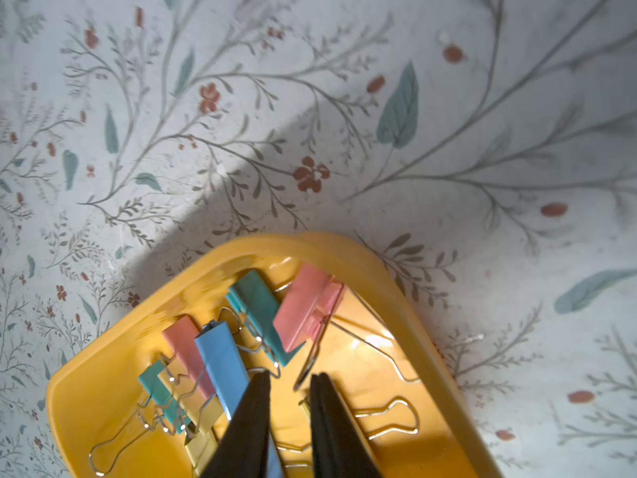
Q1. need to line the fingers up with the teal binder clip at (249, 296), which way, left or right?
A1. left

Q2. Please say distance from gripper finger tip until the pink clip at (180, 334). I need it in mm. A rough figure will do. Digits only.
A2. 118

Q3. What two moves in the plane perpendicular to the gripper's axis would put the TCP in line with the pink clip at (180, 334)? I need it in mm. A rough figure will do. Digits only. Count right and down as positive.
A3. [-77, 51]

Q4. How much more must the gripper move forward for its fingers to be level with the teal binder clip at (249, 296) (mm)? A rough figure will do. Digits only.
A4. 58

